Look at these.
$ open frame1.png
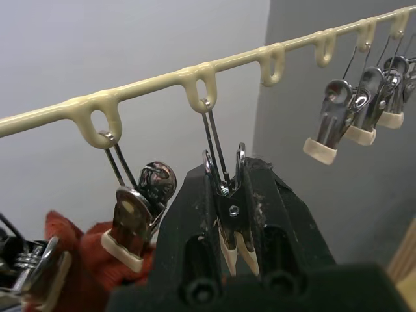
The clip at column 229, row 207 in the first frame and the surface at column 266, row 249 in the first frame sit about 3.2 cm from each other.
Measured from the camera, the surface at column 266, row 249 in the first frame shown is 6.6 cm away.
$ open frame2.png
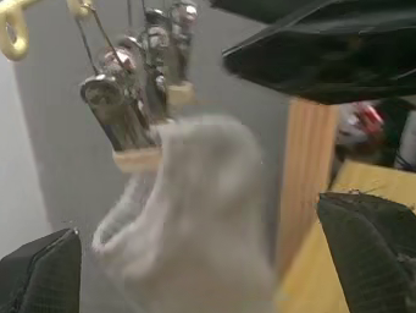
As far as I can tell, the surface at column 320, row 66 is 12.6 cm from the camera.
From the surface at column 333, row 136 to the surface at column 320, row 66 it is 33.3 cm.
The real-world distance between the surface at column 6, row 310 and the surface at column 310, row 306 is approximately 33.4 cm.
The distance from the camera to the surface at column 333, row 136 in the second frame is 44.8 cm.
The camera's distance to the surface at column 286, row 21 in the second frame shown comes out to 12.7 cm.
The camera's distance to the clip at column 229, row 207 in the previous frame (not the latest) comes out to 9.6 cm.
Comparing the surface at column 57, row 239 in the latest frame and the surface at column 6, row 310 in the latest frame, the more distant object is the surface at column 57, row 239 in the latest frame.
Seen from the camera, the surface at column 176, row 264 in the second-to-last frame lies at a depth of 6.4 cm.
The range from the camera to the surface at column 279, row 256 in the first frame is 6.5 cm.
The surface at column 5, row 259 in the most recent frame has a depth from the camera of 8.3 cm.
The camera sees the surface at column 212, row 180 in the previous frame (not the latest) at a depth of 9.5 cm.
